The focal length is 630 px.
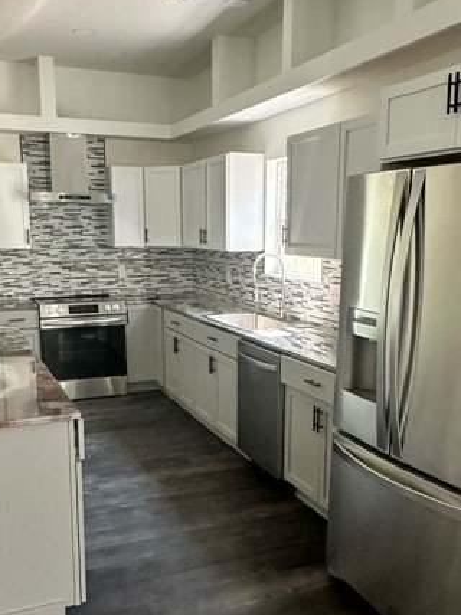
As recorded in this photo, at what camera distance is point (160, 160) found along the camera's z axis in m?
6.57

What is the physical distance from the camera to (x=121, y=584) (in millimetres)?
2808

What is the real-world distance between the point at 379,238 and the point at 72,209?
14.2 feet

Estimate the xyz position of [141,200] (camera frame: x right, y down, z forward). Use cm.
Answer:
(-85, -102, 612)

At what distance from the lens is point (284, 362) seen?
3.63m

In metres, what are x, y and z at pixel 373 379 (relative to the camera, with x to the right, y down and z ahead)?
(0.62, 0.31, 2.69)

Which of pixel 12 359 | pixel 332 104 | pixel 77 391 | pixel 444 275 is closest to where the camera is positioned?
pixel 444 275

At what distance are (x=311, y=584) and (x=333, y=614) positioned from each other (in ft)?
0.79

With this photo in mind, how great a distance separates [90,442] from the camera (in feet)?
15.4

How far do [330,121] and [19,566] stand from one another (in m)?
3.22

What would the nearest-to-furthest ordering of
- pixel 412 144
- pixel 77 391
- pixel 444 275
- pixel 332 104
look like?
pixel 444 275, pixel 412 144, pixel 332 104, pixel 77 391

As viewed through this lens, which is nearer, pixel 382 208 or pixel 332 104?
pixel 382 208

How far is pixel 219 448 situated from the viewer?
4.59 meters

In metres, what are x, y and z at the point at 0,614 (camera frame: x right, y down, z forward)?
(-0.89, 1.18, 2.34)

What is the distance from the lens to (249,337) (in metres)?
4.06

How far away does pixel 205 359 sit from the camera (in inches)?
195

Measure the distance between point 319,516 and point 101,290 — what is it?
12.1 ft

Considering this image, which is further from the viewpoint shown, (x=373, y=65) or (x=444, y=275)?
(x=373, y=65)

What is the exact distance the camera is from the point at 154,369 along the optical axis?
616 cm

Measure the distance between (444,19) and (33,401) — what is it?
233cm

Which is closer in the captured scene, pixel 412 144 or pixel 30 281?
pixel 412 144

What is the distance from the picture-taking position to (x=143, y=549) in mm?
3110

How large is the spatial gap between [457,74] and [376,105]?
1361mm
